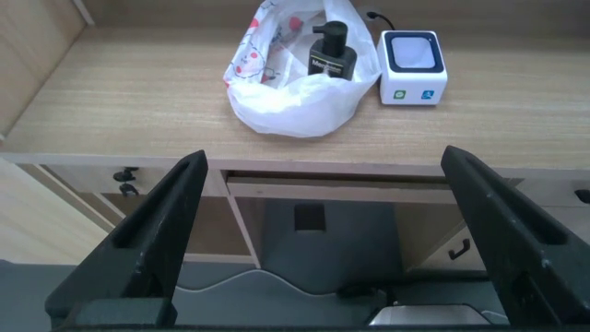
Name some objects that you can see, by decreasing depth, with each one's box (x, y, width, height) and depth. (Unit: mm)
1. white cube device: [377, 30, 70, 75]; 477 mm
2. white plastic bag: [224, 0, 157, 137]; 432 mm
3. black pump bottle: [308, 21, 49, 59]; 420 mm

